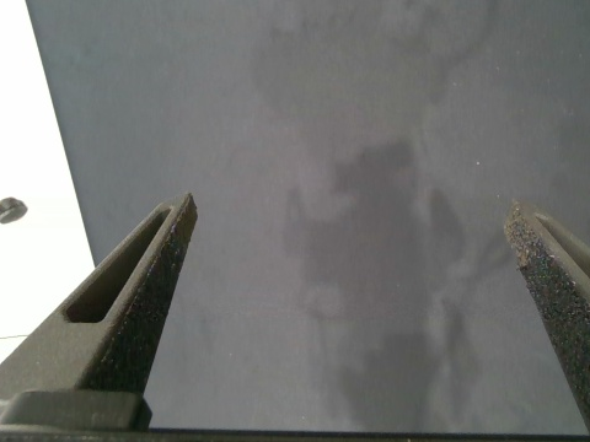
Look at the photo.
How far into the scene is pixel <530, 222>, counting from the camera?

107 millimeters

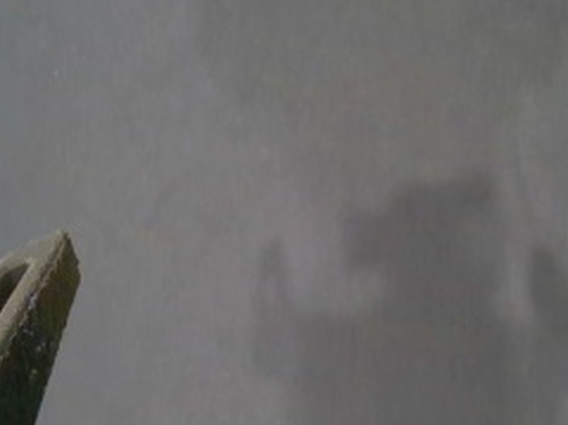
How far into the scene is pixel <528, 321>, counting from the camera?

299 millimeters

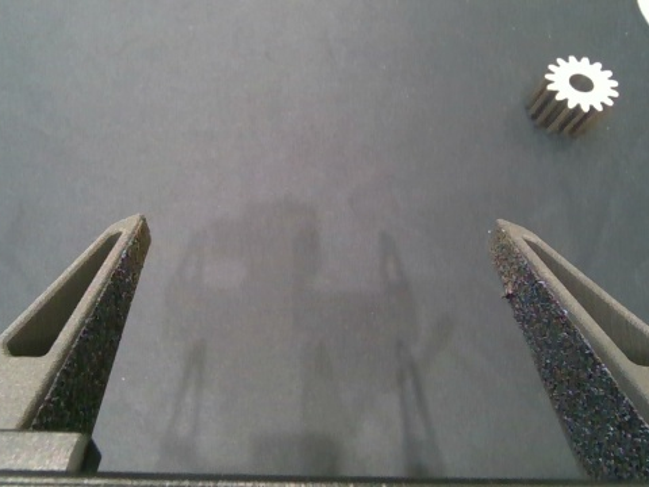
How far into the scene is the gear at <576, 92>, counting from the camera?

271 millimeters

